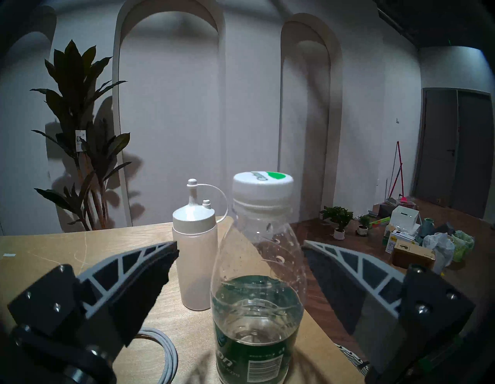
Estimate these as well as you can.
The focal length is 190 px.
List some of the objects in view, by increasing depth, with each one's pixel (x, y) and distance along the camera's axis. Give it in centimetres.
gray cable: [170, 369], 14.1 cm
white squeeze bottle: [195, 230], 19.5 cm
tall green potted plant: [94, 154], 106.7 cm
brown cardboard box: [404, 253], 122.2 cm
white box: [396, 234], 148.9 cm
white box: [404, 219], 157.6 cm
small potted plant: [340, 216], 185.8 cm
small potted plant: [364, 220], 188.6 cm

